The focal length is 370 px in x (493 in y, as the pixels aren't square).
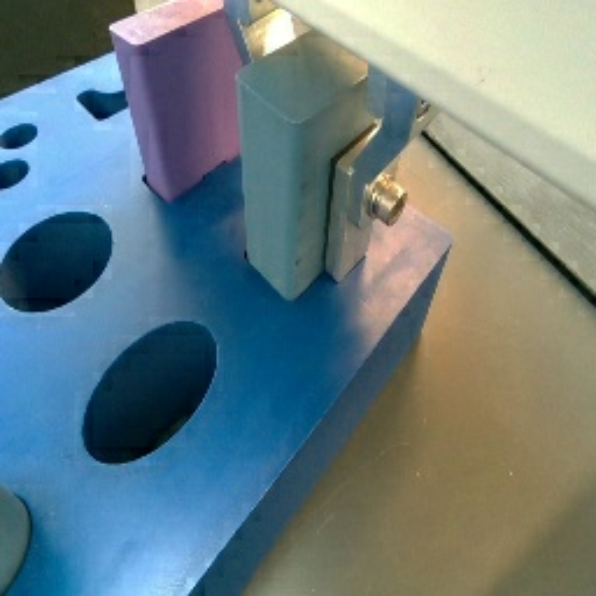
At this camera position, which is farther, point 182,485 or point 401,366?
point 401,366

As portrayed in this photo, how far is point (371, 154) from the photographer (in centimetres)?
11.2

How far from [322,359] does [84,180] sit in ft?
0.417

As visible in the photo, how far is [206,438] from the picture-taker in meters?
0.114

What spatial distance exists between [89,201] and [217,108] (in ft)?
0.213

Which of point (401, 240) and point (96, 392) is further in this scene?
point (401, 240)

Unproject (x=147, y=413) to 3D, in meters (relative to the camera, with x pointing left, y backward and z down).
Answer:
(0.058, -0.147, 0.034)

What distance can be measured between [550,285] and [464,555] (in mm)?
135

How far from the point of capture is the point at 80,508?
96 millimetres

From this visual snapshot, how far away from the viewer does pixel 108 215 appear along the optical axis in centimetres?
15.7

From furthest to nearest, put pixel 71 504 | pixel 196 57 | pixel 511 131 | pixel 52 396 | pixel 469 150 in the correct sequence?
1. pixel 469 150
2. pixel 196 57
3. pixel 52 396
4. pixel 71 504
5. pixel 511 131

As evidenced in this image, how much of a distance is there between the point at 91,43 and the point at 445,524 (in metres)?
0.362

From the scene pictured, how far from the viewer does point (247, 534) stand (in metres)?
0.108

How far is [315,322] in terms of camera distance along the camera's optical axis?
137 mm

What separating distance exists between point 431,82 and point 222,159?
12.9cm

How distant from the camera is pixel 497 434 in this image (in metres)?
0.163

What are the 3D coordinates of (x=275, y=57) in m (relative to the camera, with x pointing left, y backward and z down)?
(0.005, -0.112, -0.056)

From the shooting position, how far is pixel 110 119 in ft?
0.633

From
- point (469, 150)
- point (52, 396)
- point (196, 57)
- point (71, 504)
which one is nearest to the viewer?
point (71, 504)

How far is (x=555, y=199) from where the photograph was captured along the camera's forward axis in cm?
21.8

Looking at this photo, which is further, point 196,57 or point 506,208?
point 506,208

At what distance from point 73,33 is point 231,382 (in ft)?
0.978

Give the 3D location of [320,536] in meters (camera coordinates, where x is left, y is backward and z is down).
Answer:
(-0.011, -0.141, 0.069)
